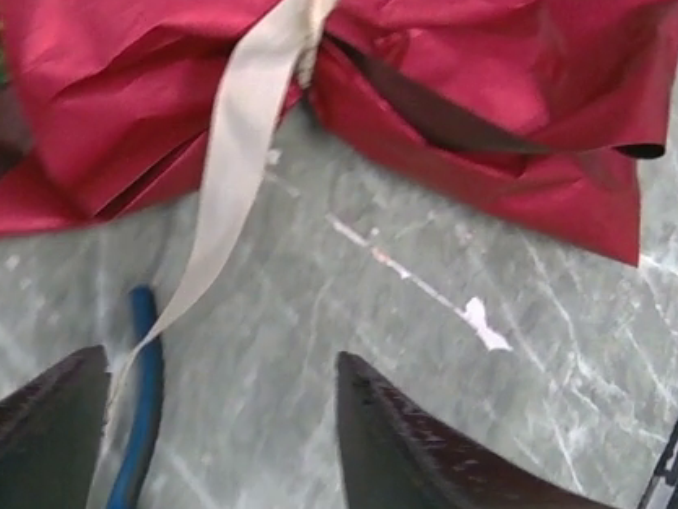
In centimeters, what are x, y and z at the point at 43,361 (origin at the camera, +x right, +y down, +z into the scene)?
(-12.6, 4.6, 28.4)

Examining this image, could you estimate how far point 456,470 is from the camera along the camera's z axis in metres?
0.09

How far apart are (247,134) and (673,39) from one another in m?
0.19

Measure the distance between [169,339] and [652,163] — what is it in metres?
0.28

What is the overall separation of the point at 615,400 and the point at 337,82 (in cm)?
22.4

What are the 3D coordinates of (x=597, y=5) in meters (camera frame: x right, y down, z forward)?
(0.115, -0.112, 0.338)

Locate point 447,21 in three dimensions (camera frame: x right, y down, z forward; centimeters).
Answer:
(4.4, -9.8, 30.8)

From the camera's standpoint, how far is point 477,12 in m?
0.31

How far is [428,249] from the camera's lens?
14.01 inches

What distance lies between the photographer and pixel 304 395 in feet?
1.06

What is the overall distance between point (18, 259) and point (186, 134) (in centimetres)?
9.2

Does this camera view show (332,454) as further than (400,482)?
Yes

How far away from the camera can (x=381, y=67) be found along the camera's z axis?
11.12 inches

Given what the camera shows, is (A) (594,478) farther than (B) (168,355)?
Yes

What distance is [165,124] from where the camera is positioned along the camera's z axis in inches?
10.95

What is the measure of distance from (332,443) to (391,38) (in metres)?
0.18

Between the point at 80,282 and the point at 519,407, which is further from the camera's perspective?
the point at 519,407

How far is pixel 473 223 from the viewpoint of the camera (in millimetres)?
367

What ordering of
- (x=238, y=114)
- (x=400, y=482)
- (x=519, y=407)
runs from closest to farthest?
(x=400, y=482)
(x=238, y=114)
(x=519, y=407)

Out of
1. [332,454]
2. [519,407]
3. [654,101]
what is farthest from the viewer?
[519,407]

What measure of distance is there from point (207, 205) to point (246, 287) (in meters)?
0.06

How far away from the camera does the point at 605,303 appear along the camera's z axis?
15.24 inches

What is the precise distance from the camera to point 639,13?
1.077 feet
